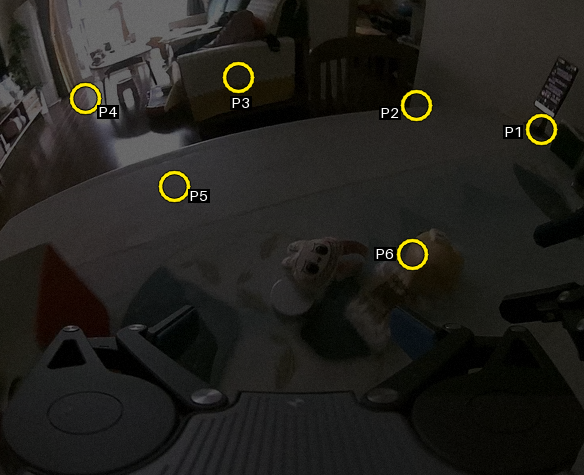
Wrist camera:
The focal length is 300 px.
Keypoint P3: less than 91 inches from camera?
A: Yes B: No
A: Yes
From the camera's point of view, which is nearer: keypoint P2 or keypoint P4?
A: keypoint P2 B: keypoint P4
A: keypoint P2
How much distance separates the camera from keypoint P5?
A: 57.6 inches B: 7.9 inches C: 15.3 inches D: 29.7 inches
C: 15.3 inches
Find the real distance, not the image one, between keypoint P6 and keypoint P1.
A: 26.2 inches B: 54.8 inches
A: 26.2 inches
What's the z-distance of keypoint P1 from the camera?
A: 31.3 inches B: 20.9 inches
B: 20.9 inches
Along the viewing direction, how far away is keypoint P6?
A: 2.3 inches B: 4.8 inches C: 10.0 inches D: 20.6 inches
C: 10.0 inches
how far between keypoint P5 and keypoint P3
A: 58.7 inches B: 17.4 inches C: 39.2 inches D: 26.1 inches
A: 58.7 inches
